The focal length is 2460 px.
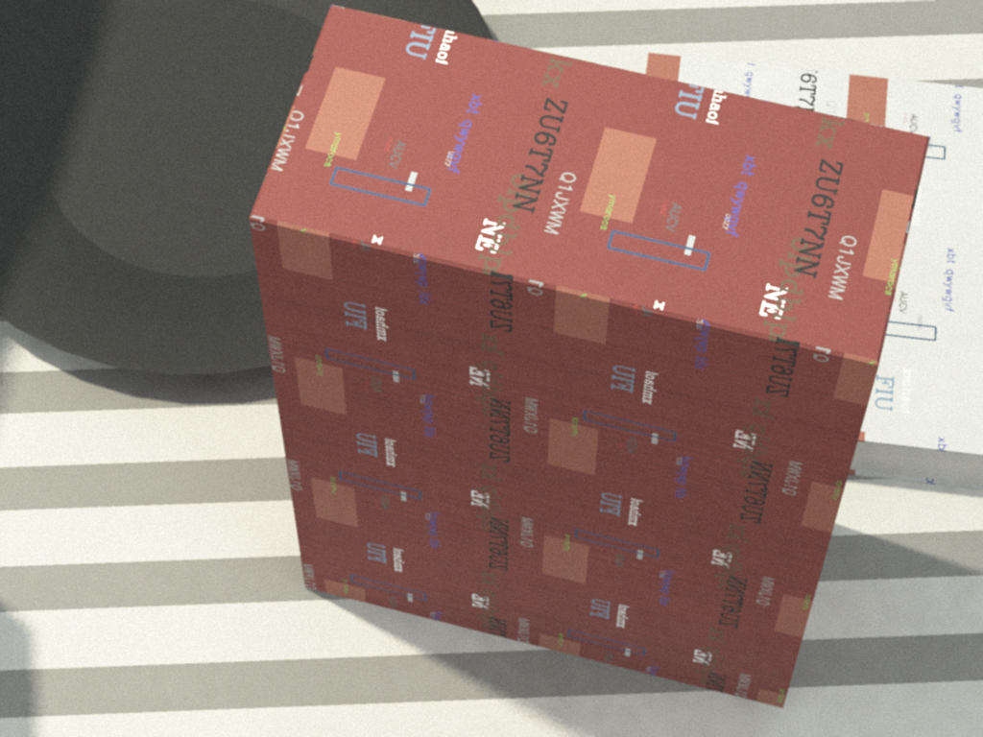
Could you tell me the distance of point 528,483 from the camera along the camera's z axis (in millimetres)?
652

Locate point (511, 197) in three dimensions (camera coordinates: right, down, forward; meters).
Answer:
(0.005, -0.040, 0.577)

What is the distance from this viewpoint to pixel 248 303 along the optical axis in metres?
0.793

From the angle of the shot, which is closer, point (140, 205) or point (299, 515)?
point (299, 515)

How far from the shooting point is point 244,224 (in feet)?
2.676

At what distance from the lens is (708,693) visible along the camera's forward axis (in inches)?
29.03

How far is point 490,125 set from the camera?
58.7cm

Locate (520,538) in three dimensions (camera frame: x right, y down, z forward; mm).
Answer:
(8, 47, 683)

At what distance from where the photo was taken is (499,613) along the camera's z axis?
731 mm

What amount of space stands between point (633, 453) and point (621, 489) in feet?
0.071

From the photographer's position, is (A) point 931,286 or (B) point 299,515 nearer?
(B) point 299,515

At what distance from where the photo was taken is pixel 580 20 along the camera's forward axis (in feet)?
2.832

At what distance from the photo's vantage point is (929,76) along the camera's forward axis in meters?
0.851

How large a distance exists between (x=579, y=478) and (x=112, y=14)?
305 mm

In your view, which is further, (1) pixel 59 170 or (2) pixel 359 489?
(1) pixel 59 170

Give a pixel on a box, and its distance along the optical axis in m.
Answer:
(574, 344), 0.584 m

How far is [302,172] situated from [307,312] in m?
0.041

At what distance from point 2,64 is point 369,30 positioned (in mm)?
276
